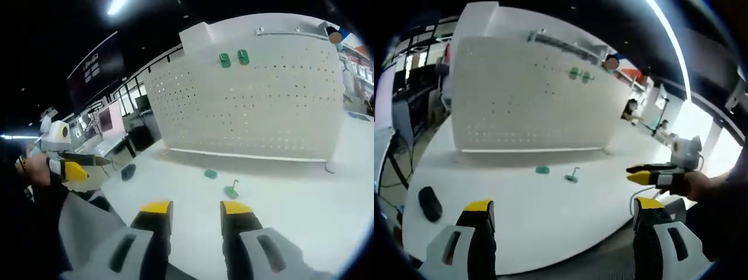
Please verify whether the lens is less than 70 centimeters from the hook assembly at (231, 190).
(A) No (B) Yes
(B) Yes
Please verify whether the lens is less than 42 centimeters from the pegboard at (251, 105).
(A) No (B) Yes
(B) Yes
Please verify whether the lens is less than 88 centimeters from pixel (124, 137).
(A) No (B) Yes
(B) Yes
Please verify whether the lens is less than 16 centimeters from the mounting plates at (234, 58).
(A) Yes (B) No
(B) No
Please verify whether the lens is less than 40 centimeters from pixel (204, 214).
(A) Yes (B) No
(A) Yes
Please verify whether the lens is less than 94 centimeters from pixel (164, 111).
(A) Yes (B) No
(A) Yes
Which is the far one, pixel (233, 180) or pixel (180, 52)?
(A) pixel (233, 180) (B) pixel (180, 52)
(B) pixel (180, 52)
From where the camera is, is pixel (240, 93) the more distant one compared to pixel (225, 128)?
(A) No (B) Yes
(A) No
